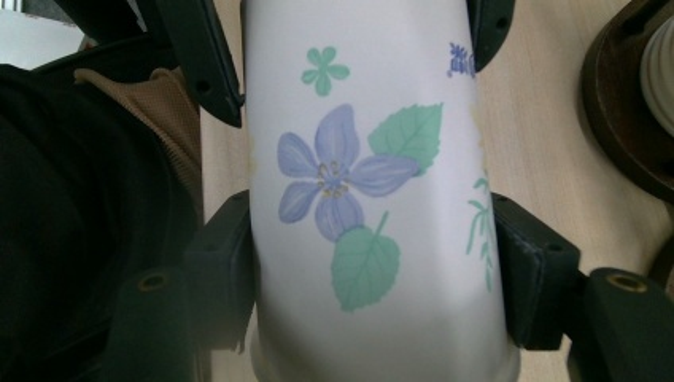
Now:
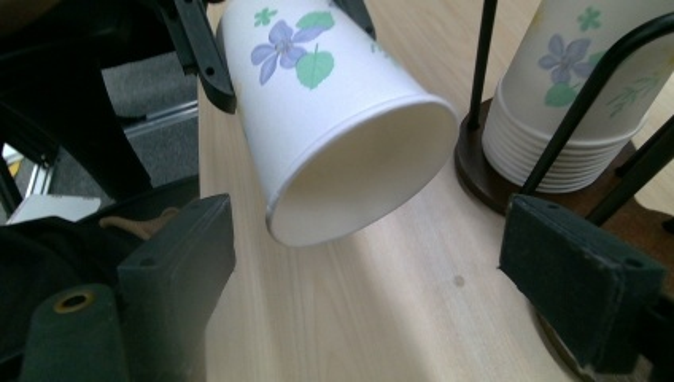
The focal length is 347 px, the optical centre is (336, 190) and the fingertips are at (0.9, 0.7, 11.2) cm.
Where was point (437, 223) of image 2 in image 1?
[534, 175]
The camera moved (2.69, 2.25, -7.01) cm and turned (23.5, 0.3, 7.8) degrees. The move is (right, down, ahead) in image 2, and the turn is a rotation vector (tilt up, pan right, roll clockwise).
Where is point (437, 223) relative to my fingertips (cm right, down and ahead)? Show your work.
Same point in image 1: (534, 175)
Lens distortion: small
Without the rotation = (534, 175) rotated by (-23.5, -0.3, -7.8) degrees = (548, 293)
Parallax in x = 548 - 437 = 111 px
Pixels from centre = 548 - 336 = 212 px
Depth = (focal length * move right - pixels from centre * move ahead) / parallax = (347 * 2.69 - 212 * (-7.01)) / 111 = (933.43 - (-1486.12)) / 111 = 2419.55 / 111 = 21.8 cm
Right of the camera = (x - centre x) * depth / focal length = (437 - 336) * 21.8 / 347 = 6.3 cm
Down from the camera = (y - centre y) * depth / focal length = (223 - 190) * 21.8 / 347 = 2.1 cm
Offset = (right, down, depth) - fingertips = (6.3, 2.1, 21.8) - (0.9, 0.7, 11.2) = (5.4, 1.4, 10.6) cm
Is that point where the fingertips would close? no
